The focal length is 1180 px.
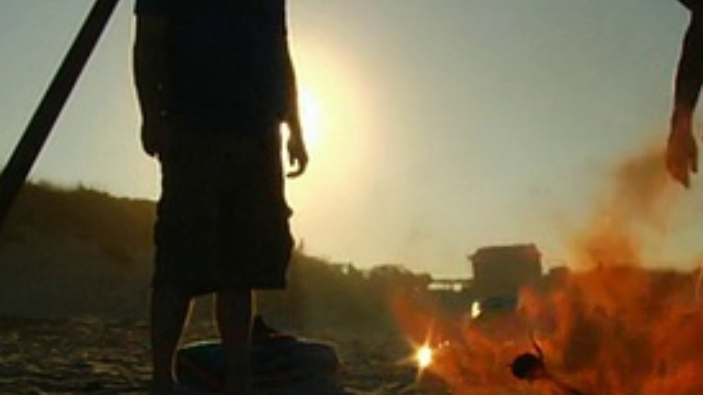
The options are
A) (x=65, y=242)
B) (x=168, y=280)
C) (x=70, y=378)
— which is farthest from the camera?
(x=65, y=242)

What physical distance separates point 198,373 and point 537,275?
15.8 meters

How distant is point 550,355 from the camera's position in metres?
3.58

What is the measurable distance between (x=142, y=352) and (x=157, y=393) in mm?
6363

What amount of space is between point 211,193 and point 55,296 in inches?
572

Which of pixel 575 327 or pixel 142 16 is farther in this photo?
pixel 142 16

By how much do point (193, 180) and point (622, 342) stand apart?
5.71ft

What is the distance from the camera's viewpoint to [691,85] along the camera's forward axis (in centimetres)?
460

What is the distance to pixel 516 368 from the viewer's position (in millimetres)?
3147

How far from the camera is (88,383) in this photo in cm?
663

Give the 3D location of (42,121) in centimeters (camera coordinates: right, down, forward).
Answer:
(-88, -21, 358)

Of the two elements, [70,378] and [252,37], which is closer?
[252,37]

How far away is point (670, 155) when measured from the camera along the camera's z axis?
458cm

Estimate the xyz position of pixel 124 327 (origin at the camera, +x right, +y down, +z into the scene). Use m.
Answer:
(-2.65, 1.54, 14.40)

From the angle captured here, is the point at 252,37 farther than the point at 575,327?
Yes

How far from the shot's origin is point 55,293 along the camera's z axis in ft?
60.7

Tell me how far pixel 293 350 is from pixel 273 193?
6.84 feet

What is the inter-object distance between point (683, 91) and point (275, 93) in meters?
1.60

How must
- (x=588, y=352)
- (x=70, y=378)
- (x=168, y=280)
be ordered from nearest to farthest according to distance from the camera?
(x=588, y=352)
(x=168, y=280)
(x=70, y=378)

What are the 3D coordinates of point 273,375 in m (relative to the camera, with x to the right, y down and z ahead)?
(-0.41, 0.95, 6.34)

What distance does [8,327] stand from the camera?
13.0 metres

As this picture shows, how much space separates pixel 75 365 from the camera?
26.9ft

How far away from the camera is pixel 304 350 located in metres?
6.52
